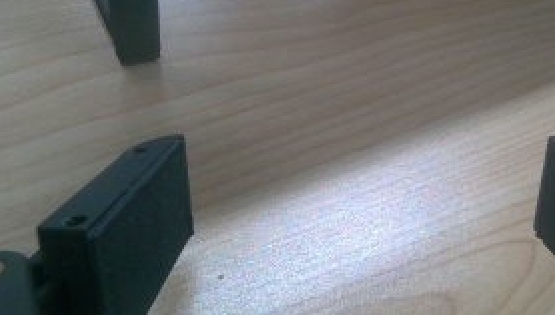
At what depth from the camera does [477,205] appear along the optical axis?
0.14 meters

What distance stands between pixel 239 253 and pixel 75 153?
0.06 metres

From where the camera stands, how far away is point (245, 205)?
13.2cm

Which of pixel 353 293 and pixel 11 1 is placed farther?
pixel 11 1

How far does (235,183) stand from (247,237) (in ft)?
0.06

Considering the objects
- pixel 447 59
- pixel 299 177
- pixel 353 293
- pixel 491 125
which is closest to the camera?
pixel 353 293

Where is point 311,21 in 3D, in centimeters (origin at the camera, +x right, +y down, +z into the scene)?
(1.6, -6.1, 19.2)

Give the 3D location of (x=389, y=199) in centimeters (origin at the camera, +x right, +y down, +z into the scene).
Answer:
(3.7, 1.4, 13.9)

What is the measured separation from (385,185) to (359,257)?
2.9 cm

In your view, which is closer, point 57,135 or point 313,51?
point 57,135

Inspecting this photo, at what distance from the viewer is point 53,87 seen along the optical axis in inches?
5.86

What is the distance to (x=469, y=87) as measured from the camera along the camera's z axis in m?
0.18

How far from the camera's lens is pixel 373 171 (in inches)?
5.73

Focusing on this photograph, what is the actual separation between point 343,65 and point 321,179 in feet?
0.19

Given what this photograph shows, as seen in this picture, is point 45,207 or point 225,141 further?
point 225,141

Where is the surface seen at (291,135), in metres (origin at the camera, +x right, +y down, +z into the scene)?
(0.005, -0.008, 0.151)

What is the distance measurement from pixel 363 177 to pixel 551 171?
0.06 meters

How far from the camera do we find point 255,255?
4.84 inches

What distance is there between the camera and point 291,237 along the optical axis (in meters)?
0.13

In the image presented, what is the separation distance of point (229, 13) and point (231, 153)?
7.5 centimetres

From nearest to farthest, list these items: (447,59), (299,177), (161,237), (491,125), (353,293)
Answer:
1. (161,237)
2. (353,293)
3. (299,177)
4. (491,125)
5. (447,59)

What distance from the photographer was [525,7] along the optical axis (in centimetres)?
23.2

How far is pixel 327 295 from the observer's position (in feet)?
0.39
